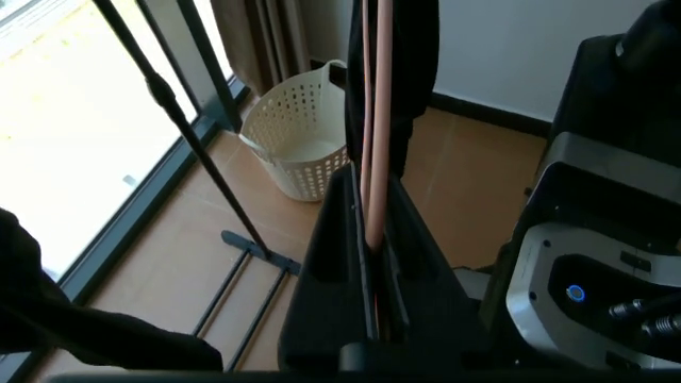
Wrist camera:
| point <171, 294> depth from viewpoint (feet) | 4.1 |
| camera-to-point <557, 64> distance (feet) | 4.0 |
| point <230, 360> observed depth (feet) | 3.7 |
| less depth (point <569, 212> vs point <166, 312>) | point <569, 212> |
| point <447, 229> distance from viewpoint (feet) | 4.3 |
| viewer distance to point <580, 20> (feet) | 3.6 |
